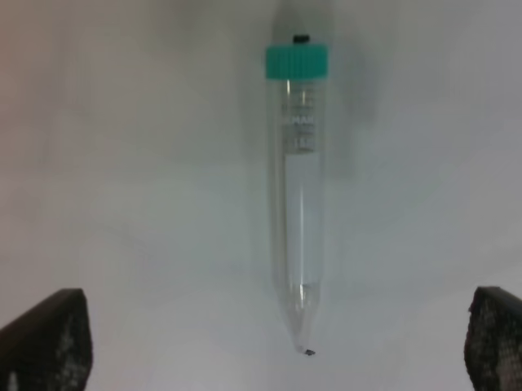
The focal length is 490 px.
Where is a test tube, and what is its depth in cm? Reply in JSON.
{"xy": [298, 204], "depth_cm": 19.7}
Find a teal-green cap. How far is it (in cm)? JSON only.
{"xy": [296, 62], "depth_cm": 17.0}
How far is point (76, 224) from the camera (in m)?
0.204
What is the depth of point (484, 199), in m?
0.195
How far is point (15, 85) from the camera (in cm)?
19.0
